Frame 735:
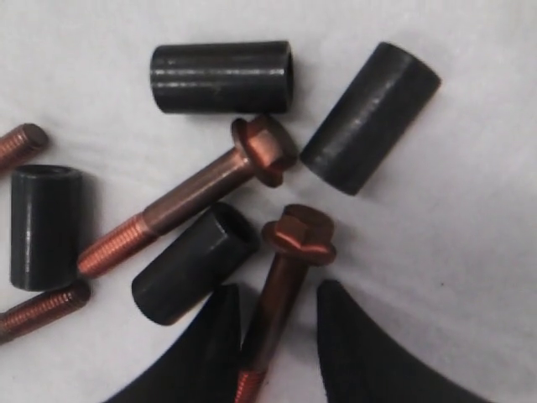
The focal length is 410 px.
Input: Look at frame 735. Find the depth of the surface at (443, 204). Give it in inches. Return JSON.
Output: {"answer_in": 4.3}
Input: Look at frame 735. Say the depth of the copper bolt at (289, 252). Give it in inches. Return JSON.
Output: {"answer_in": 4.0}
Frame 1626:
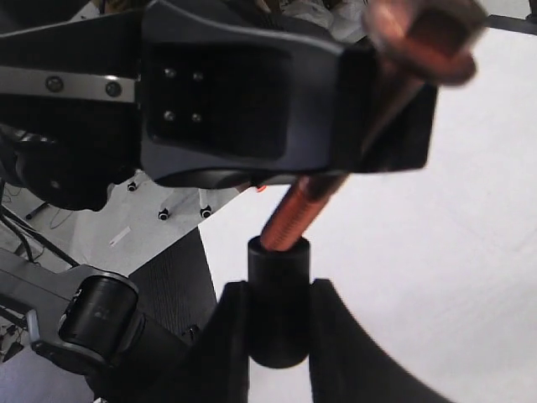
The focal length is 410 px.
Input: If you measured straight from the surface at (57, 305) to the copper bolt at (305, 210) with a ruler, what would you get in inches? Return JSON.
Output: {"answer_in": 16.0}
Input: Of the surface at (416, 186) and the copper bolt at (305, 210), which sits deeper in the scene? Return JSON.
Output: {"answer": "surface at (416, 186)"}
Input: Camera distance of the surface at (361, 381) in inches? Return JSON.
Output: {"answer_in": 2.8}
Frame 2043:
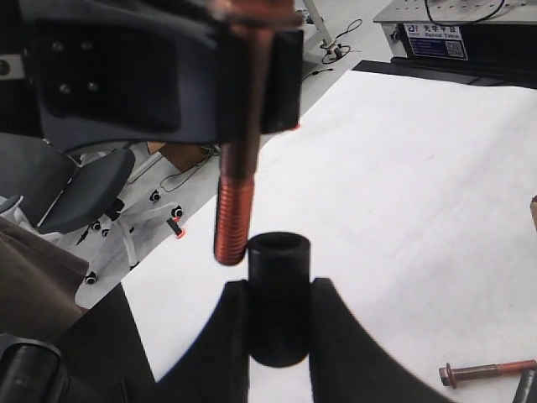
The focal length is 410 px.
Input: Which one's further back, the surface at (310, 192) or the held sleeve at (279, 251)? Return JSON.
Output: {"answer": "surface at (310, 192)"}
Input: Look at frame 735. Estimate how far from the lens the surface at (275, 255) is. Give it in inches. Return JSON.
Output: {"answer_in": 4.4}
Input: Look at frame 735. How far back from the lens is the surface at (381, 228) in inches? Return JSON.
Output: {"answer_in": 4.4}
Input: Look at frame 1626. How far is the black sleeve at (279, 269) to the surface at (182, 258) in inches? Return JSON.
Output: {"answer_in": 24.7}
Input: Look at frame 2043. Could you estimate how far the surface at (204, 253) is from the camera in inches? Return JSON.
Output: {"answer_in": 26.7}
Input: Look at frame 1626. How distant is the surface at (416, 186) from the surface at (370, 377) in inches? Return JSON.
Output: {"answer_in": 19.1}
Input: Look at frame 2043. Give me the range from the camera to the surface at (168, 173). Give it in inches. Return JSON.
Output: {"answer_in": 113.5}
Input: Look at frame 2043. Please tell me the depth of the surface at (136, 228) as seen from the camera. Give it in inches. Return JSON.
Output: {"answer_in": 101.3}
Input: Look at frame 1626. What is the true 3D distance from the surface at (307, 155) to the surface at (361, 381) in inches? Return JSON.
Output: {"answer_in": 1.7}
